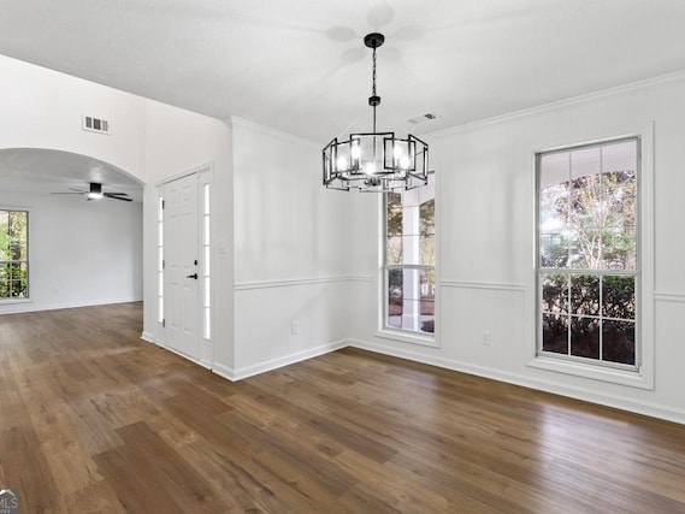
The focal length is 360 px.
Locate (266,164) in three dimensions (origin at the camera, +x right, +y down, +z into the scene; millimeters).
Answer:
(-834, -1011, 3901)

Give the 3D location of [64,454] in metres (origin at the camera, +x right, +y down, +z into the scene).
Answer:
(-1.74, 1.23, 2.18)

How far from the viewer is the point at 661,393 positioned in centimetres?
285

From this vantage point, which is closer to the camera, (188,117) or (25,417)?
(25,417)

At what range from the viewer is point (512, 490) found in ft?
6.37

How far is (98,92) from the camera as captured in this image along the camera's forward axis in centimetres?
463

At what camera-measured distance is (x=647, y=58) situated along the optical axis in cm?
257

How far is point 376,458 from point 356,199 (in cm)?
325

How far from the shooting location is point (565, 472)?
2113 millimetres

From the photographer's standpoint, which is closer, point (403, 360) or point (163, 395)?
point (163, 395)

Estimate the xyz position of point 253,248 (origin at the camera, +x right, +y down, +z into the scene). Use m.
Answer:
(-0.94, -0.09, 3.75)

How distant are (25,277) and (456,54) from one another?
371 inches

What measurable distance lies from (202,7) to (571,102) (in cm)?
302

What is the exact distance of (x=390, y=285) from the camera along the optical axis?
181 inches

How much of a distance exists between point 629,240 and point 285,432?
10.4 ft

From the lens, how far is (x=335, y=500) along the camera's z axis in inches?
72.7

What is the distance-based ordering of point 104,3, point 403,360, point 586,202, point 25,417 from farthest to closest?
point 403,360, point 586,202, point 25,417, point 104,3

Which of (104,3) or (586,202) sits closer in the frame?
(104,3)

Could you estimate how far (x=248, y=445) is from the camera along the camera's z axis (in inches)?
91.9

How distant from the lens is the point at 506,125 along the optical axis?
3.56 metres

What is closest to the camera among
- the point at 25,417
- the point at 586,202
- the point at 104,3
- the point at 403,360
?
the point at 104,3

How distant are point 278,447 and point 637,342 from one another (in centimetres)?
294

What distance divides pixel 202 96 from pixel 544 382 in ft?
13.0
